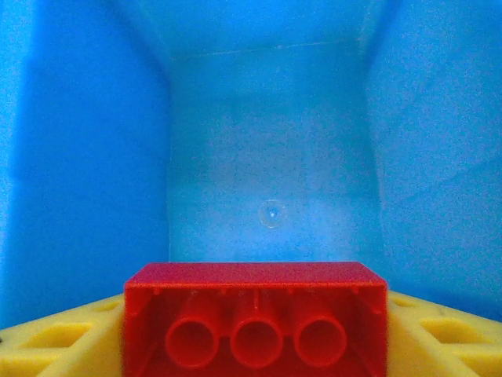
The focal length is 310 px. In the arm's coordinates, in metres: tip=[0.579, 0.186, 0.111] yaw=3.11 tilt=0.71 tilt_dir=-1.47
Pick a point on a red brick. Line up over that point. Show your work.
Red brick: at (255, 301)
Going straight down, the gripper lands at: (255, 305)
Gap right in the picture: about 0.002 m
Gap up in the picture: about 0.003 m
Picture right, in the arm's axes = (cos(yaw), sin(yaw)) = (cos(3.11), sin(3.11)) = (-1.000, 0.032)
Picture up, in the arm's axes = (-sin(yaw), cos(yaw)) = (-0.032, -1.000)
Move = gap right * picture right + gap up * picture up = 0.002 * (-1.000, 0.032) + 0.003 * (-0.032, -1.000) = (-0.002, -0.003) m
New position = tip + move = (0.579, 0.186) + (-0.002, -0.003) = (0.577, 0.183) m
Length of the move = sqrt((-0.002)^2 + (-0.003)^2) = 0.004 m
Lined up before the move (within 0.02 m)? 0.004 < 0.02, so yes
